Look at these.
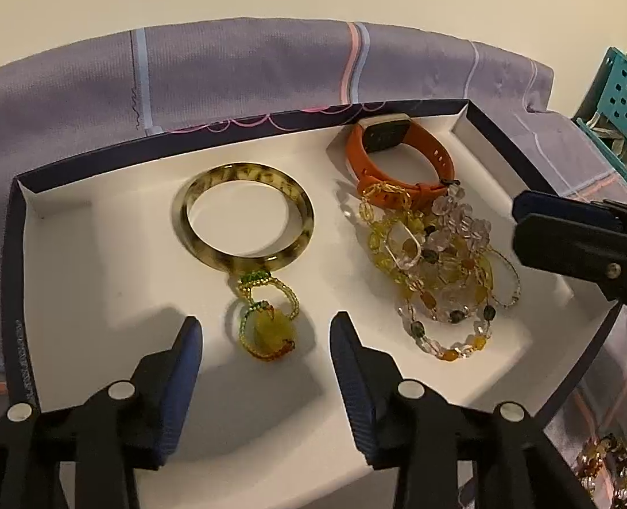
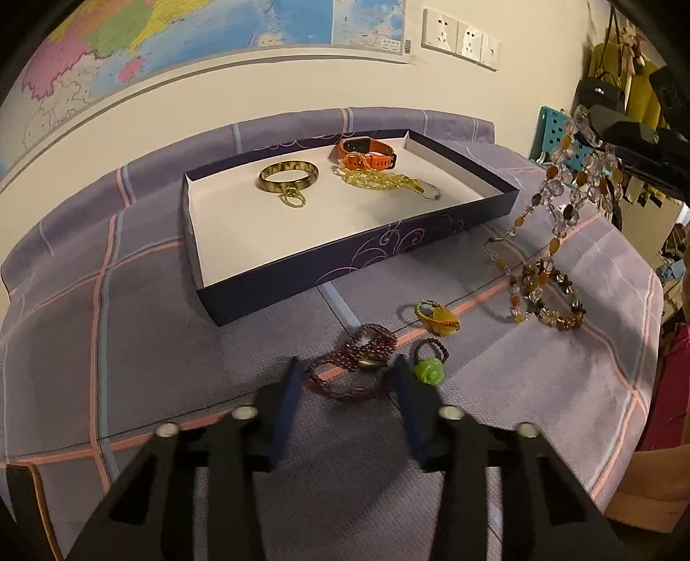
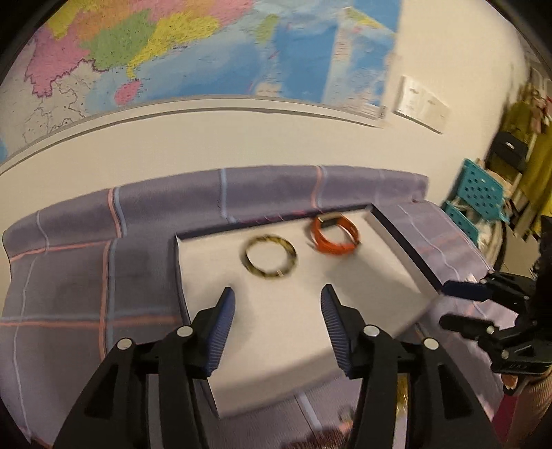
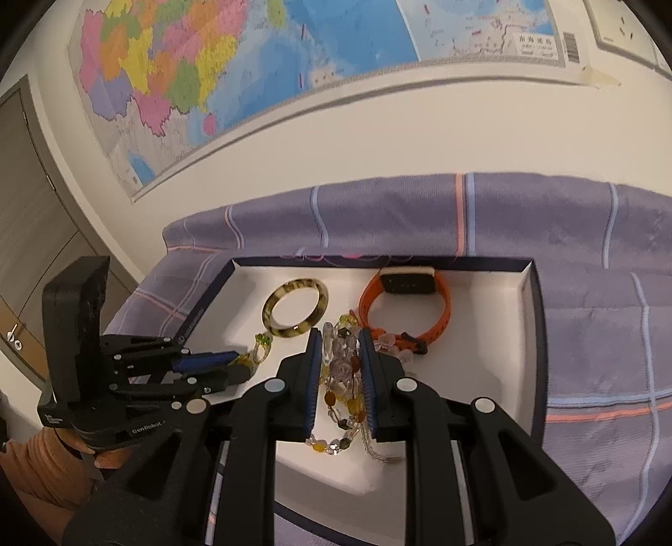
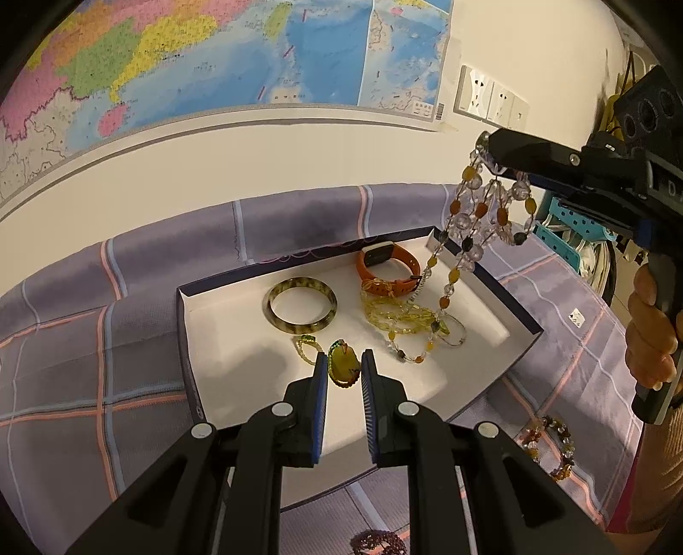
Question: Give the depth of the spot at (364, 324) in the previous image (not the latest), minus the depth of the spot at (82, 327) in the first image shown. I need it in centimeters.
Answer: 5.9

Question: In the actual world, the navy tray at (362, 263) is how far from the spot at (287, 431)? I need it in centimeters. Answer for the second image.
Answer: 11.8

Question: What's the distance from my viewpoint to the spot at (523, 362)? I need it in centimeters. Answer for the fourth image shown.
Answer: 12.4

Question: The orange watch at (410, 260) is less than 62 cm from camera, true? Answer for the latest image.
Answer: yes

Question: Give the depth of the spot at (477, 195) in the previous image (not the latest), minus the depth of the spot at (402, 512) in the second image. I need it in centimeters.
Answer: 12.1

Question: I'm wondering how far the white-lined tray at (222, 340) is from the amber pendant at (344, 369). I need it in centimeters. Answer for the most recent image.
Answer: 12.6

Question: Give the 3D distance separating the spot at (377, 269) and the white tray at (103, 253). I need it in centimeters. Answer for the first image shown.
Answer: 12.6

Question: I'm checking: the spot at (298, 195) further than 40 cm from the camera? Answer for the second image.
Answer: no

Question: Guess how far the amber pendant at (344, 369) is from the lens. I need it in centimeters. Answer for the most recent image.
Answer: 12.1

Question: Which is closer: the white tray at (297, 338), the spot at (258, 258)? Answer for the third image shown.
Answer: white tray at (297, 338)

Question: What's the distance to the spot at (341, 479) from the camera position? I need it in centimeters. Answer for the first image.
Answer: 11.1

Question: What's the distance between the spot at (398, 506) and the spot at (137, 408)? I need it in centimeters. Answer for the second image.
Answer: 14.0

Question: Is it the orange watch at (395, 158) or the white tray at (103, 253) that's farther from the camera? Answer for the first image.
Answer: orange watch

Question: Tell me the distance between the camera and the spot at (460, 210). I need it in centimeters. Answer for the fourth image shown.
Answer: 22.2

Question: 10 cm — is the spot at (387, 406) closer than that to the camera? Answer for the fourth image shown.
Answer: yes

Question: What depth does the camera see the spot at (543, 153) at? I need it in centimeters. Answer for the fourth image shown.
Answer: 16.3

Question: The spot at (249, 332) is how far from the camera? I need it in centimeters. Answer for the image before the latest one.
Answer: 22.9

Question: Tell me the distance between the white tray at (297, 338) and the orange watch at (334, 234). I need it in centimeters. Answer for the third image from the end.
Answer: 16.3

